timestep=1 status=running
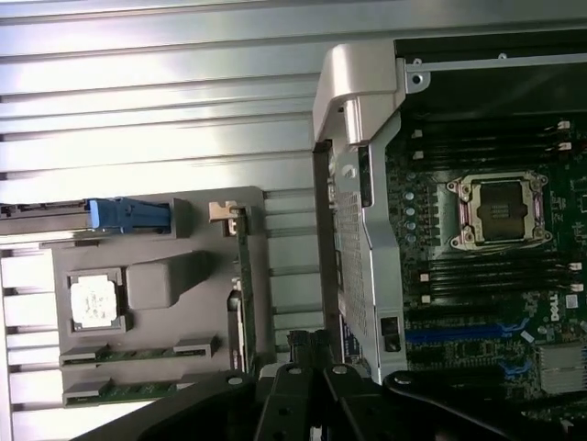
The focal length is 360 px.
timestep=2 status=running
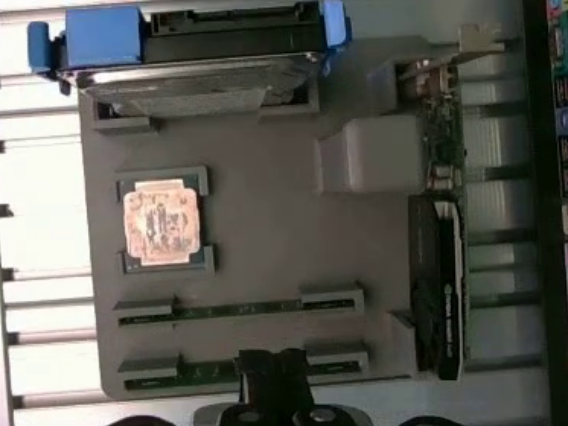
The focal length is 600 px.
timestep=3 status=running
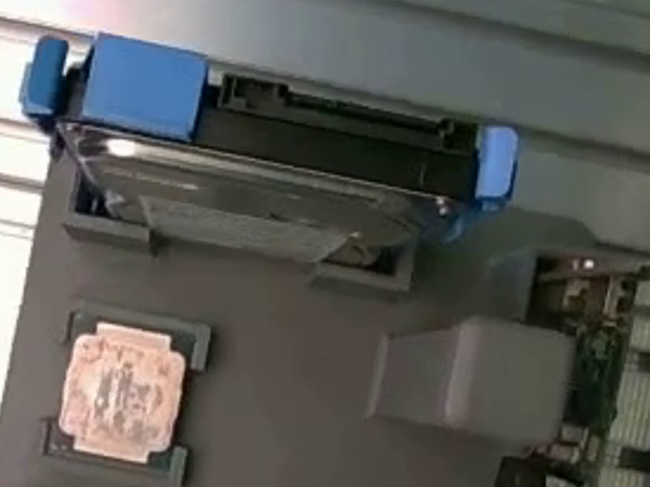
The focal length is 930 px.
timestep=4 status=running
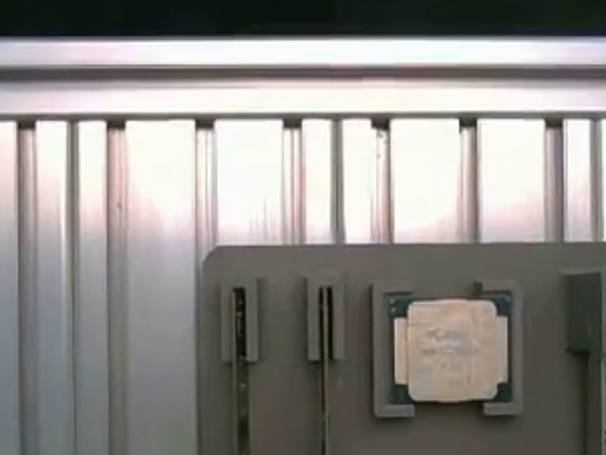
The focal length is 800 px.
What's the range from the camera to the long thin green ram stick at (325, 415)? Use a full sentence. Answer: From where the picture was taken, the long thin green ram stick at (325, 415) is about 34.2 centimeters away.
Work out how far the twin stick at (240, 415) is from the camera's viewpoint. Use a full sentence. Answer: The z-distance from the camera to the twin stick at (240, 415) is 33.8 centimeters.
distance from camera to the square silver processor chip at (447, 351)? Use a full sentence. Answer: The square silver processor chip at (447, 351) appears at a camera distance of 33.6 centimeters.
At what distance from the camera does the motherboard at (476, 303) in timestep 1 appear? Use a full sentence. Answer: The motherboard at (476, 303) in timestep 1 has a depth from the camera of 35.5 centimeters.
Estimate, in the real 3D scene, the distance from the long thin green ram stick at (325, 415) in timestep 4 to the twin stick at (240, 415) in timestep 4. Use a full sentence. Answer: The Euclidean distance from the long thin green ram stick at (325, 415) in timestep 4 to the twin stick at (240, 415) in timestep 4 measures 3.7 centimeters.
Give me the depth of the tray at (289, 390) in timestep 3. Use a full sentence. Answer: From where the picture was taken, the tray at (289, 390) in timestep 3 is about 36.0 centimeters away.
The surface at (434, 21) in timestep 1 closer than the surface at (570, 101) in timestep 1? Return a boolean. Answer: False
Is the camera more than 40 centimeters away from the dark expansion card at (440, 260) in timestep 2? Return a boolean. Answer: False
